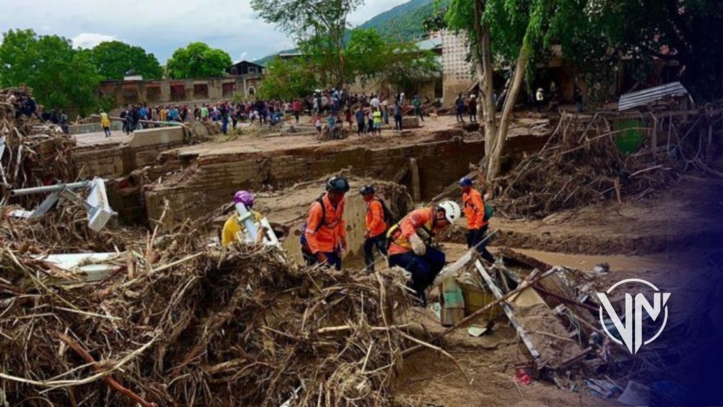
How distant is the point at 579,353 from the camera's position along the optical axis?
4.97 metres

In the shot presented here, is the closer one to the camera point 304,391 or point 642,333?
point 304,391

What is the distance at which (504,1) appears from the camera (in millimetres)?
12719

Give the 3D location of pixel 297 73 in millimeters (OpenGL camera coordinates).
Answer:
(-2954, 6003, -27531)

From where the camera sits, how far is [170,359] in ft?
12.6

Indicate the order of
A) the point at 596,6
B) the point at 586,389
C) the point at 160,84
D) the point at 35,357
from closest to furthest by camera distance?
the point at 35,357 < the point at 586,389 < the point at 596,6 < the point at 160,84

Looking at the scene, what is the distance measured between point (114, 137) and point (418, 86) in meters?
15.8

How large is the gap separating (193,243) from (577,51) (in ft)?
43.9

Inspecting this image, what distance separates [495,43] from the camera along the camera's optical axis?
1448 centimetres

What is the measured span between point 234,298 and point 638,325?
359 centimetres

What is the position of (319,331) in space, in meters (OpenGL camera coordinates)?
(-0.29, -0.89, -4.13)

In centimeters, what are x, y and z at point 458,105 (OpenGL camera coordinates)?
(353, 356, -2164)

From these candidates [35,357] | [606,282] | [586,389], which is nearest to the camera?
[35,357]

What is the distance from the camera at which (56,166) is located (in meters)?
8.53

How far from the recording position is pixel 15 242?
4945 mm

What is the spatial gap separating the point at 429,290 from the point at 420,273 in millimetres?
607

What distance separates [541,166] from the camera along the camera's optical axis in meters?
13.1

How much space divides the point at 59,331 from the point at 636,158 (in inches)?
496

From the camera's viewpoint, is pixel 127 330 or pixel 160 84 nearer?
pixel 127 330

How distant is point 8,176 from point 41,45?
3061 centimetres

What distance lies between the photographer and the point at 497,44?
47.4 ft

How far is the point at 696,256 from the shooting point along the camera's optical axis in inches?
368

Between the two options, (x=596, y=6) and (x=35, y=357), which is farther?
(x=596, y=6)
